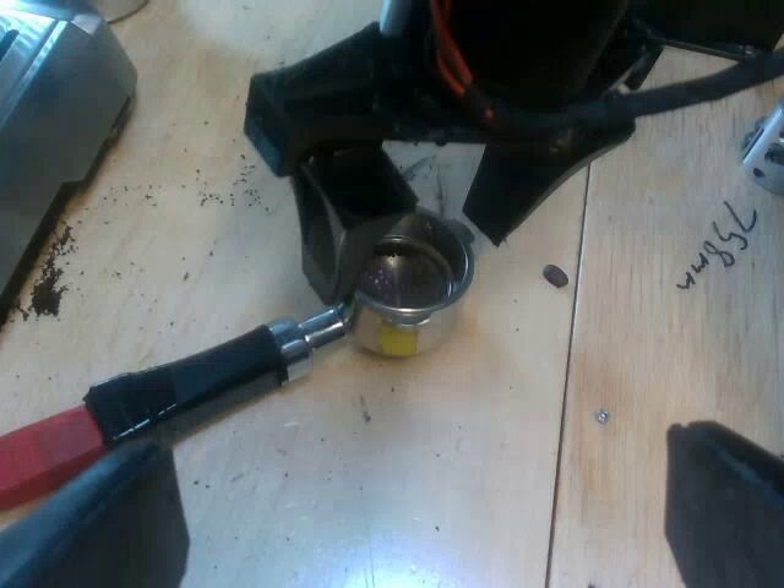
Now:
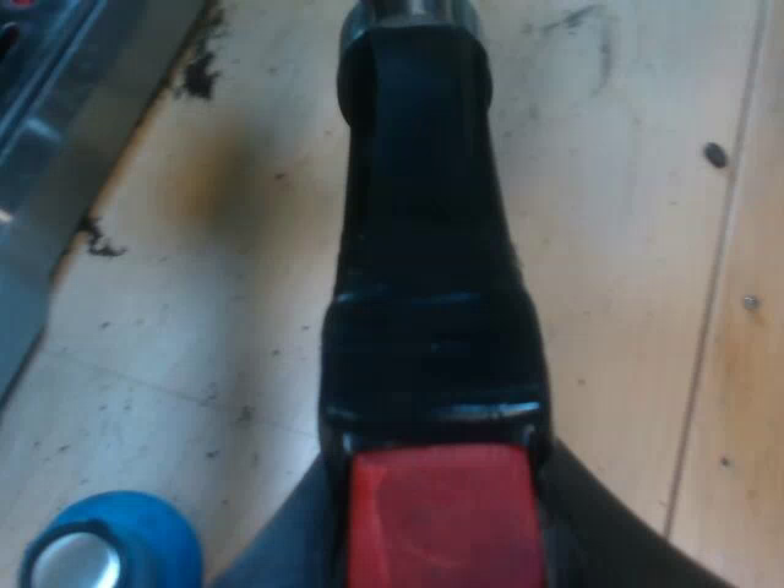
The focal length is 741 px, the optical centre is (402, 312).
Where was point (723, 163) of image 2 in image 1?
[563, 283]
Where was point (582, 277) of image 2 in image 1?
[432, 419]
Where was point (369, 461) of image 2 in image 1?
moved
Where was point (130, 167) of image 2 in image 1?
out of view
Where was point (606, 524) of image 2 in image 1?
on the gripper
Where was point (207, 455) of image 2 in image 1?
out of view
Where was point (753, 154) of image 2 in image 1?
[591, 268]
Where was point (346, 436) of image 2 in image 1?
moved
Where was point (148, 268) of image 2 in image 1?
out of view
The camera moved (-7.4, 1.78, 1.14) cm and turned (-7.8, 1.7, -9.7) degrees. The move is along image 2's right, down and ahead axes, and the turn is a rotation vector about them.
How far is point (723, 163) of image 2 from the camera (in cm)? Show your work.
Same point in image 1: (563, 283)
Lens distortion: small
With the camera's turn undone = (563, 283) rotated by (7.8, -1.7, 9.7) degrees = (553, 208)
Shift in x = 553 - 723 = -170 px
Pixels from centre = 553 - 402 = 151 px
Depth = (focal length * move right - pixels from centre * move ahead) / shift = (741 * (-7.4) - 151 * 1.14) / (-170) = (-5483.4 - 172.14) / (-170) = -5655.54 / (-170) = 33.3 cm
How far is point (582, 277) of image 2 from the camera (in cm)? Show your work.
Same point in image 1: (432, 419)
Lens distortion: small
With the camera's turn undone = (432, 419) rotated by (7.8, -1.7, 9.7) degrees = (400, 319)
Shift in x = 400 - 582 = -182 px
Pixels from centre = 400 - 402 = -2 px
Depth = (focal length * move right - pixels from centre * move ahead) / shift = (741 * (-7.4) - (-2) * 1.14) / (-182) = (-5483.4 - (-2.28)) / (-182) = -5481.12 / (-182) = 30.1 cm
